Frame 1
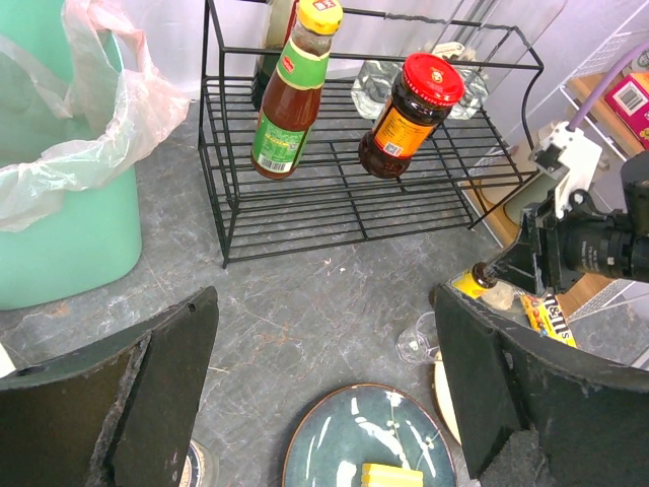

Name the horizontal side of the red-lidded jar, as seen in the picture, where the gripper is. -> left
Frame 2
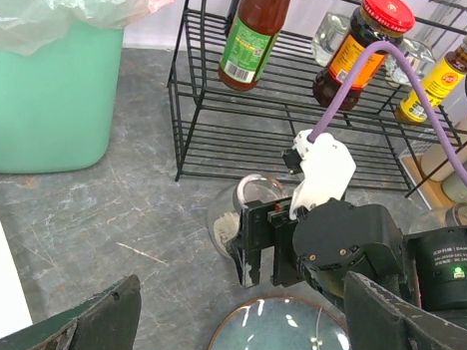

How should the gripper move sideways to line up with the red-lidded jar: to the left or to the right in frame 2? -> right
